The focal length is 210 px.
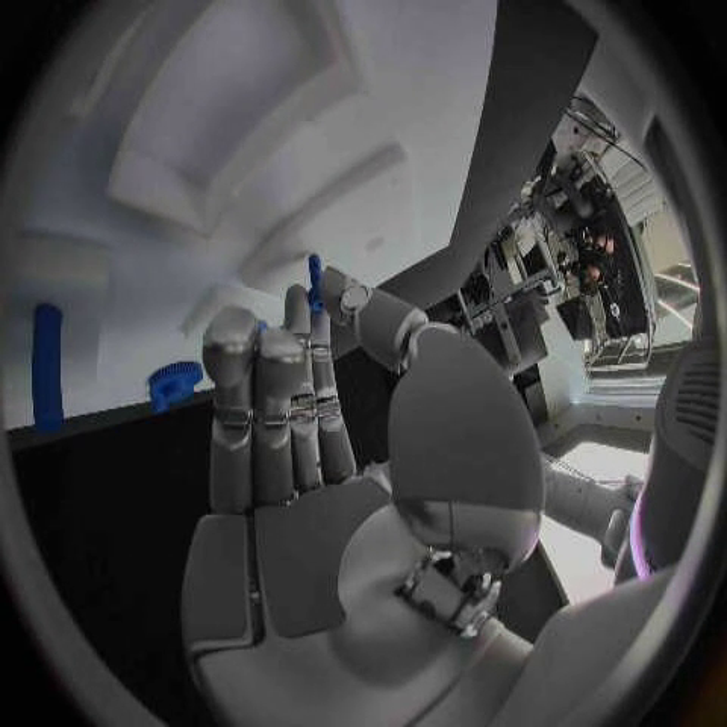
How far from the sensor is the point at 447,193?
0.400 ft

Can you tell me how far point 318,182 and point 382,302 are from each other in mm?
55

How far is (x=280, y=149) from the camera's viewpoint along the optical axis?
0.190ft

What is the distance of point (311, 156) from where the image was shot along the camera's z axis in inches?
2.63

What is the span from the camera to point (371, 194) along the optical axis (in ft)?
0.32

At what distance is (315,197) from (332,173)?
14mm

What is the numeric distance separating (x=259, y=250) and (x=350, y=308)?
0.202 ft

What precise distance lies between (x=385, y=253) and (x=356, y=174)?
9.3 centimetres

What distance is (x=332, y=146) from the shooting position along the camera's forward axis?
6.6cm

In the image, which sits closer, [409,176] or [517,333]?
[409,176]

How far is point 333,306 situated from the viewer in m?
0.10

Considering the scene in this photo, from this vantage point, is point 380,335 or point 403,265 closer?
point 380,335

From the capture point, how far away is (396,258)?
7.56 inches

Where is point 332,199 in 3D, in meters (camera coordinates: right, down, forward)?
(-0.013, -0.065, 0.089)

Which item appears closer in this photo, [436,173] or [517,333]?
[436,173]

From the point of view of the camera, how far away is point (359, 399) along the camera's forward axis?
2187 mm

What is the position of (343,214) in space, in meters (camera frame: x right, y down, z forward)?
(-0.008, -0.065, 0.101)

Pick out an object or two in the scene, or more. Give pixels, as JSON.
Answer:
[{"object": "small blue pin", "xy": [315, 282]}]
